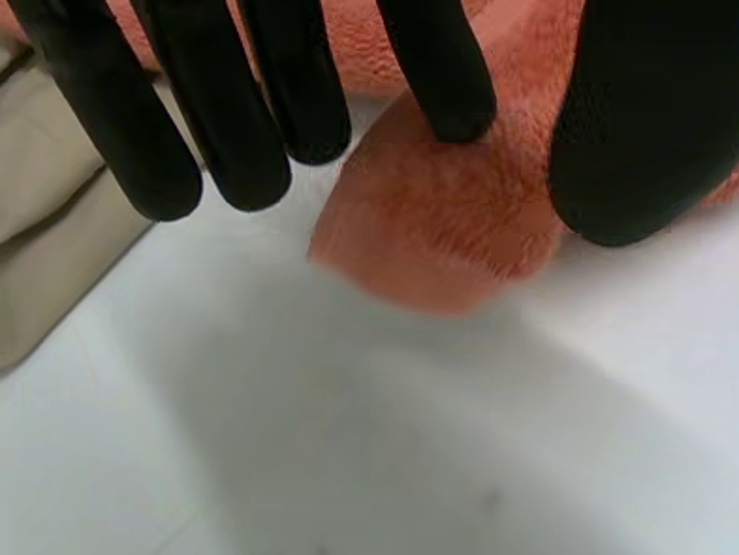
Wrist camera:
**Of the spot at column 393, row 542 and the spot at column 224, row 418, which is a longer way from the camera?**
the spot at column 224, row 418

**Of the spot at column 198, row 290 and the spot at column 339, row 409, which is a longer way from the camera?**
the spot at column 198, row 290

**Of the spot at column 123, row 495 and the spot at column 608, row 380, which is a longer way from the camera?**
the spot at column 123, row 495

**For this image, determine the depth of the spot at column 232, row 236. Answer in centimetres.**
around 23.5 centimeters

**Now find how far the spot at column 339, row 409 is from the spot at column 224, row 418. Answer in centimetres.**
around 3.3 centimeters

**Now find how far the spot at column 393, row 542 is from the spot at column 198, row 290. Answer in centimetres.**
around 10.0 centimeters

